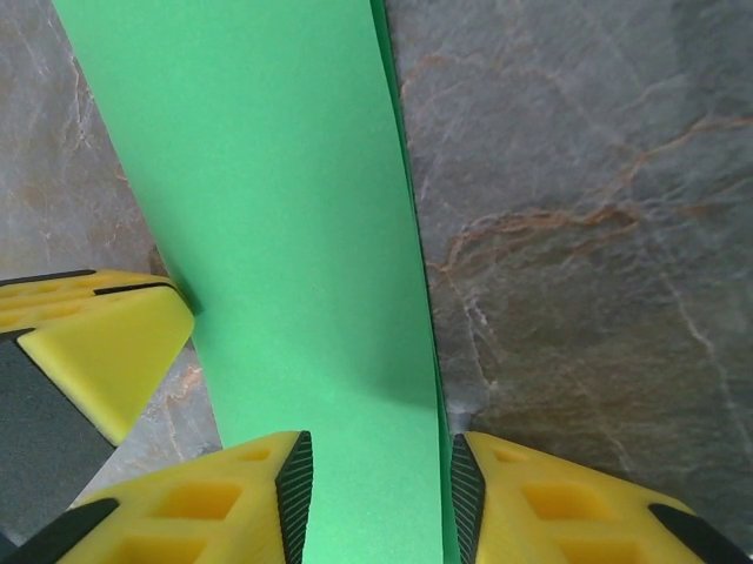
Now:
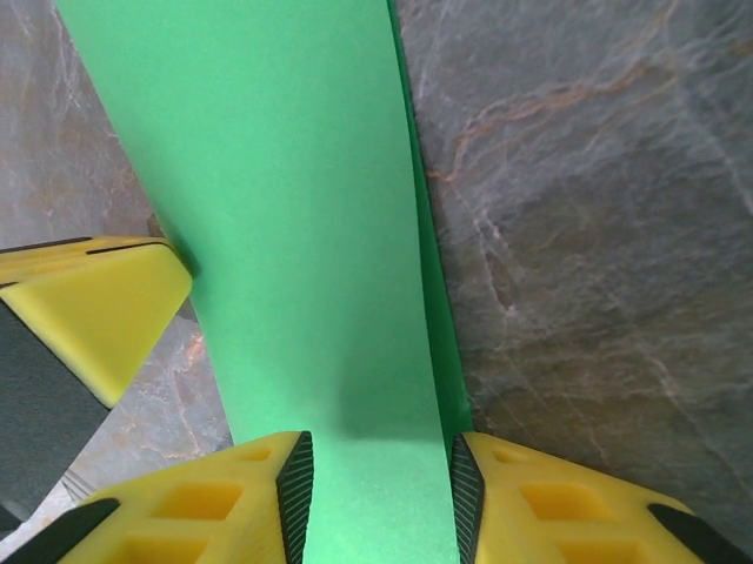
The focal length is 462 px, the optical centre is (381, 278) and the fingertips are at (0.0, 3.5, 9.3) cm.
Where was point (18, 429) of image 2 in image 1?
[27, 466]
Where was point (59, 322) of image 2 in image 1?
[72, 367]
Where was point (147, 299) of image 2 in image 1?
[153, 340]
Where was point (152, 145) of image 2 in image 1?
[162, 197]
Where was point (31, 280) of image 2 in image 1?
[47, 326]
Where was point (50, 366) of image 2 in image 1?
[61, 407]
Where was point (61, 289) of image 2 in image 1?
[75, 335]
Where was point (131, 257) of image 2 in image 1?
[138, 302]
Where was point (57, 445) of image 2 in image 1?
[63, 481]
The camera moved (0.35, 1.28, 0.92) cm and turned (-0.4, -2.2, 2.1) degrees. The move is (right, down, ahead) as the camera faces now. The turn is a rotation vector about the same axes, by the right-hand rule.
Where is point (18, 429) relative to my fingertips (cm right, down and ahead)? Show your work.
In image 1: (27, 466)
Lens distortion: small
Corrected for the turn = (27, 466) rotated by (0.4, 2.2, -2.1) degrees = (62, 469)
Shift in x = 62 − 18 = 44 px
Pixels from centre = 62 − 381 = -319 px
Depth = (focal length × move right − pixels from centre × move ahead) ÷ shift = (462 × 0.35 − (-319) × 0.92) ÷ 44 = (161.7 − (-293.48)) ÷ 44 = 455.18 ÷ 44 = 10.3 cm
Right of the camera = (x − centre x) × depth ÷ focal length = (18 − 381) × 10.3 ÷ 462 = -8.1 cm
Down from the camera = (y − centre y) × depth ÷ focal length = (429 − 278) × 10.3 ÷ 462 = 3.4 cm
Offset = (right, down, depth) − fingertips = (-8.1, 3.4, 10.3) − (0.0, 3.5, 9.3) = (-8.1, -0.1, 1.0) cm
Between the fingers? no
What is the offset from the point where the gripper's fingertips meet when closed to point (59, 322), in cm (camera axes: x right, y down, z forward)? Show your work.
In image 1: (72, 367)
Lens distortion: small
Corrected for the turn = (72, 367) rotated by (0.4, 2.2, -2.1) degrees = (101, 372)
Shift in y = 372 − 322 = 50 px
Pixels from centre = 372 − 278 = 94 px
Depth = (focal length × move down − pixels from centre × move ahead) ÷ shift = (462 × 1.28 − 94 × 0.92) ÷ 50 = (591.36 − 86.48) ÷ 50 = 504.88 ÷ 50 = 10.1 cm
Right of the camera = (x − centre x) × depth ÷ focal length = (59 − 381) × 10.1 ÷ 462 = -7.0 cm
Down from the camera = (y − centre y) × depth ÷ focal length = (322 − 278) × 10.1 ÷ 462 = 1.0 cm
Offset = (right, down, depth) − fingertips = (-7.0, 1.0, 10.1) − (0.0, 3.5, 9.3) = (-7.0, -2.5, 0.8) cm
Between the fingers? no
